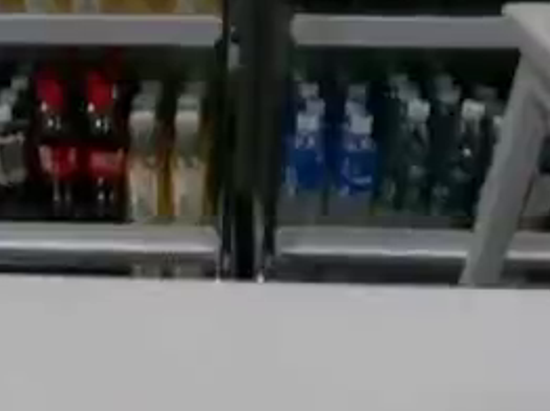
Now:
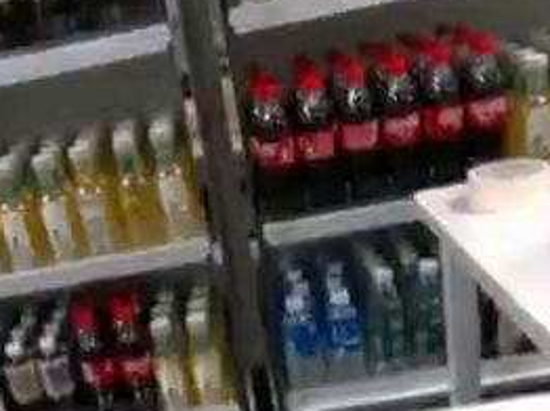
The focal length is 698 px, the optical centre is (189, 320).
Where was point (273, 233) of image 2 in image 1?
[304, 29]
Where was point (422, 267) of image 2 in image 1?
[465, 109]
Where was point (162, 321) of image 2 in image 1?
[145, 114]
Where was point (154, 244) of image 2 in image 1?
[154, 11]
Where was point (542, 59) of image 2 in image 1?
out of view
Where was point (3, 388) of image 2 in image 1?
out of view
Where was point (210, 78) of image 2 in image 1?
out of view
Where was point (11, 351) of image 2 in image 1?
out of view
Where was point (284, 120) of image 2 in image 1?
out of view
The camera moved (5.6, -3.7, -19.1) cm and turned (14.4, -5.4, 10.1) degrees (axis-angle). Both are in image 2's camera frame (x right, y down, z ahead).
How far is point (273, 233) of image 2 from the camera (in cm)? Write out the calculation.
In image 1: (304, 29)
Lens distortion: small
Without the rotation = (304, 29) rotated by (-14.4, 5.4, -10.1) degrees = (327, 195)
Parallax in x = 327 - 273 = 54 px
Pixels from centre = 327 - 189 = 138 px
Depth = (focal length * move right - pixels from centre * move ahead) / parallax = (698 * 5.6 - 138 * (-19.1)) / 54 = (3908.8 - (-2635.8)) / 54 = 6544.6 / 54 = 121.2 cm
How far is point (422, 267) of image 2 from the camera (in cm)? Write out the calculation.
In image 1: (465, 109)
Lens distortion: small
Without the rotation = (465, 109) rotated by (-14.4, 5.4, -10.1) degrees = (501, 236)
Parallax in x = 501 - 422 = 79 px
Pixels from centre = 501 - 189 = 312 px
Depth = (focal length * move right - pixels from centre * move ahead) / parallax = (698 * 5.6 - 312 * (-19.1)) / 79 = (3908.8 - (-5959.2)) / 79 = 9868 / 79 = 124.9 cm
